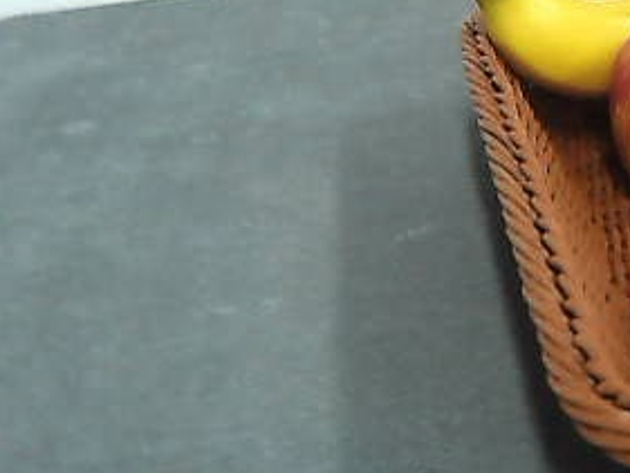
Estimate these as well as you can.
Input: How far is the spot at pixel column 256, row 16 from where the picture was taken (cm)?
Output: Approximately 66 cm.
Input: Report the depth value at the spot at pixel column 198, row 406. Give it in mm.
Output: Close to 331 mm.
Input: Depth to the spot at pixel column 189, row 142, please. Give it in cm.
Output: It's roughly 51 cm from the lens.
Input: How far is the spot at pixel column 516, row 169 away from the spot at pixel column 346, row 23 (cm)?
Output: I get 35 cm.
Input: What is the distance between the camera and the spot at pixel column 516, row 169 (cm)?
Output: Somewhere near 31 cm.
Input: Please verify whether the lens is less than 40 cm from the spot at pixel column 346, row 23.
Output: No.
